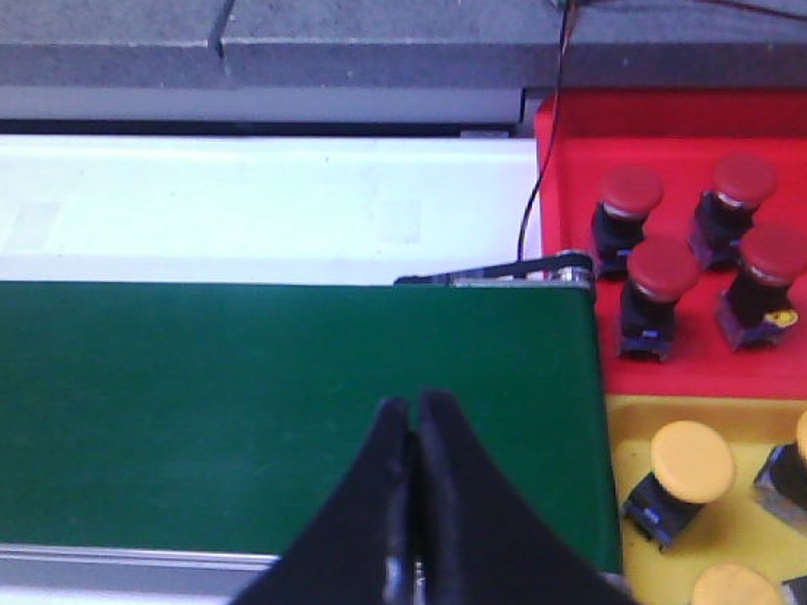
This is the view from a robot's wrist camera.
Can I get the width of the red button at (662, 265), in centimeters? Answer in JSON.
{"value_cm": 3.5}
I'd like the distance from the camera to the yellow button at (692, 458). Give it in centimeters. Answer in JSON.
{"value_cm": 32.7}
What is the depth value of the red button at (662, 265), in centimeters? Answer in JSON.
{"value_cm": 39.1}
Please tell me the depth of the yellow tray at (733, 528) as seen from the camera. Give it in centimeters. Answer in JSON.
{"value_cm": 38.0}
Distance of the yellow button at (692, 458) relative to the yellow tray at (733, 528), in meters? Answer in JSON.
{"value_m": 0.085}
